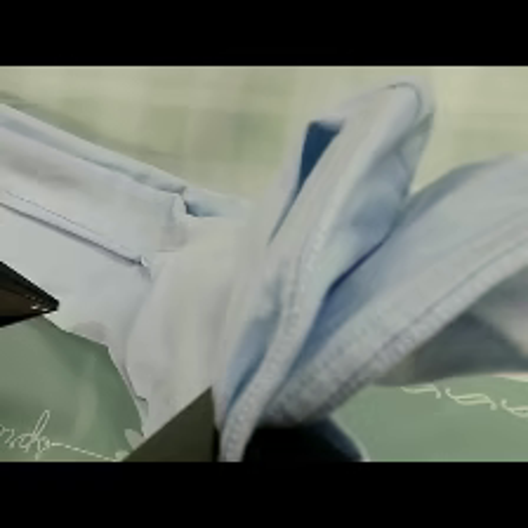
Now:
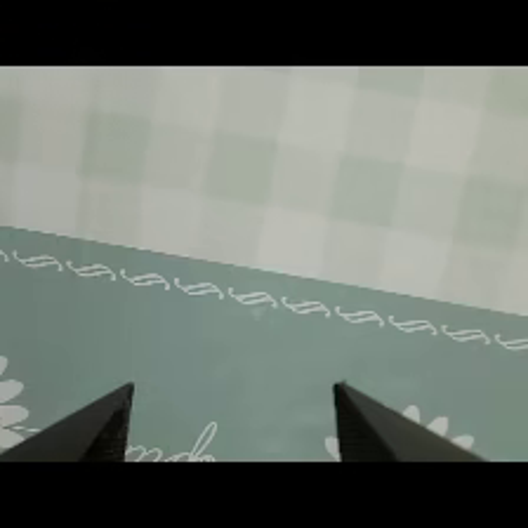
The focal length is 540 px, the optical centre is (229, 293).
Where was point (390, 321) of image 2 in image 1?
out of view
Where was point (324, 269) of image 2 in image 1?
out of view
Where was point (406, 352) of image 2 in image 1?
out of view
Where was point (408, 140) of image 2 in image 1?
out of view
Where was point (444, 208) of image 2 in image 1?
out of view
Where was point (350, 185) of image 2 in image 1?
out of view
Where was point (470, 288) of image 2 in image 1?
out of view
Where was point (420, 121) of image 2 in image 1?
out of view
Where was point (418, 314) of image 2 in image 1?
out of view
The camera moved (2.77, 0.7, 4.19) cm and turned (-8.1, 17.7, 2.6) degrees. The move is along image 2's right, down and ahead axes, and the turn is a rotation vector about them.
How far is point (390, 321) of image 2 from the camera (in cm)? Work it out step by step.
In image 1: out of view, so can't triangulate
Estimated depth ≈ 36.6 cm
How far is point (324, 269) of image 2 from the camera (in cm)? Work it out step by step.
In image 1: out of view, so can't triangulate
Estimated depth ≈ 36.0 cm
